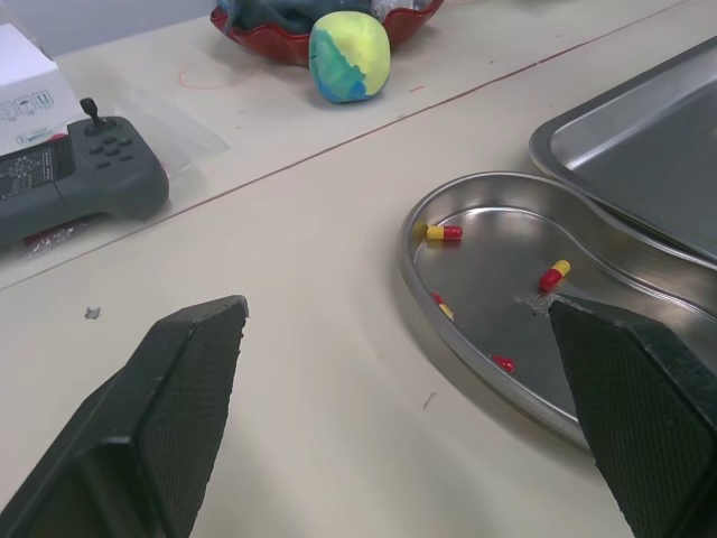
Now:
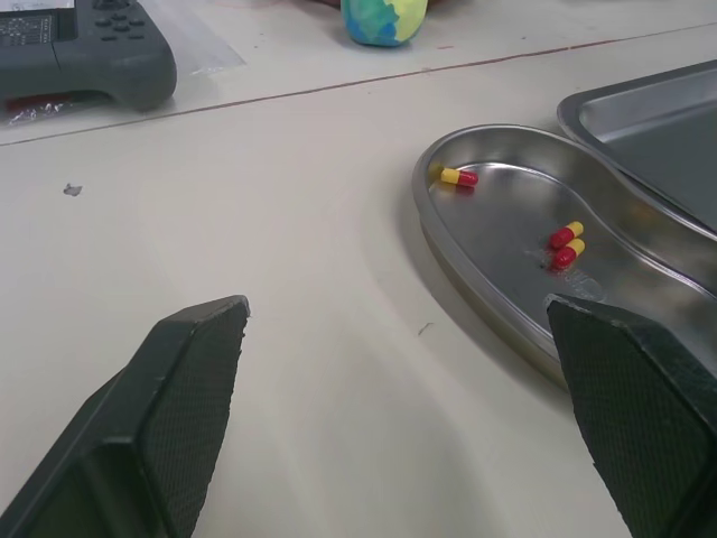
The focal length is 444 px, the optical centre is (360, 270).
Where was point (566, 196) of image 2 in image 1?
[551, 231]
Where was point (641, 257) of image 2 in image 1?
[633, 284]
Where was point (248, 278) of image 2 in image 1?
[259, 379]
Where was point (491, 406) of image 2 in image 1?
[498, 475]
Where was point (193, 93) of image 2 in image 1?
[186, 190]
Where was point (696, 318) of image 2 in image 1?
[693, 343]
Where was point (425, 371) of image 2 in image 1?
[432, 449]
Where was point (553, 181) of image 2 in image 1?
[536, 216]
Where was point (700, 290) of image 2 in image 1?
[696, 311]
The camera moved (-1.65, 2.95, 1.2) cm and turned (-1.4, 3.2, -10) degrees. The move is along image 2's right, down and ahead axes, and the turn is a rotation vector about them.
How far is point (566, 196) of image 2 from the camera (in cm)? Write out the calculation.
Same point in image 1: (551, 231)
Lens distortion: small
Corrected for the turn = (551, 231) rotated by (1.4, -3.2, 10) degrees = (527, 252)
Shift in y = 252 - 196 = 56 px
Pixels from centre = 252 - 270 = -18 px
Depth = (focal length × move down - pixels from centre × move ahead) / shift = (444 × 2.95 - (-18) × 1.2) / 56 = (1309.8 - (-21.6)) / 56 = 1331.4 / 56 = 23.8 cm
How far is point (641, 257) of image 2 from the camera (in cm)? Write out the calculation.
Same point in image 1: (633, 284)
Lens distortion: small
Corrected for the turn = (633, 284) rotated by (1.4, -3.2, 10) degrees = (594, 316)
Shift in y = 316 - 257 = 59 px
Pixels from centre = 316 - 270 = 46 px
Depth = (focal length × move down - pixels from centre × move ahead) / shift = (444 × 2.95 - 46 × 1.2) / 59 = (1309.8 - 55.2) / 59 = 1254.6 / 59 = 21.3 cm
